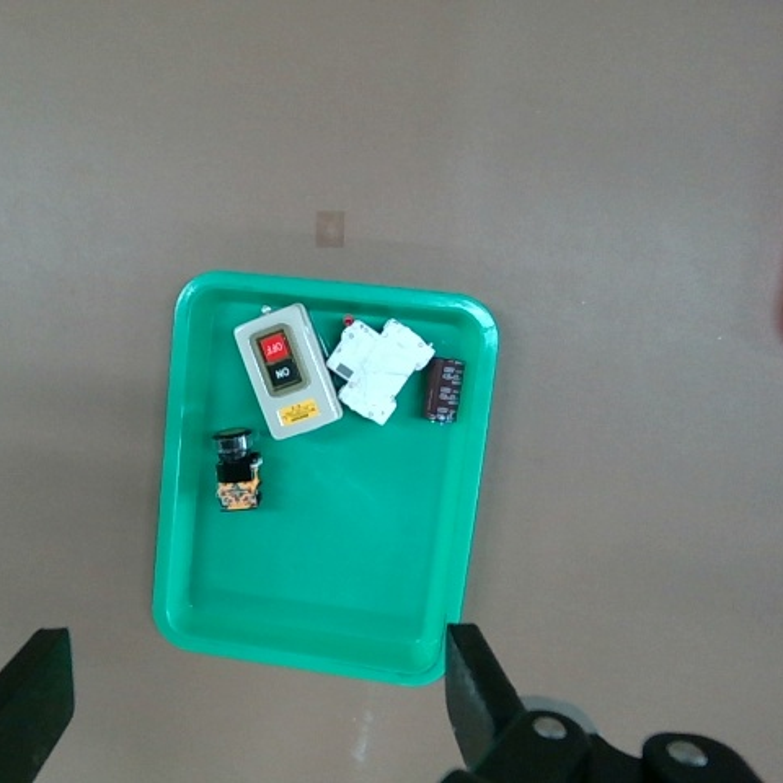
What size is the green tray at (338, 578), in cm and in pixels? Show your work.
Actual span: about 32.9 cm
Opposite edges: (300, 666), (341, 282)
Span in the image = sqrt((341 - 300)^2 + (666 - 282)^2) = 386 px
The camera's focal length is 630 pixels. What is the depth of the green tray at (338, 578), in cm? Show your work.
Depth = focal length * actual span / span in the image = 630 * 32.9 / 386 = 53.7 cm
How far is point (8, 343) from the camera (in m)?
0.574
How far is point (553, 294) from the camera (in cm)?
50.9
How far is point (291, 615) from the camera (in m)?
0.569
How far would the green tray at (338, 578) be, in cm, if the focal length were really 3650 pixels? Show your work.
Depth = focal length * actual span / span in the image = 3650 * 32.9 / 386 = 311.1 cm
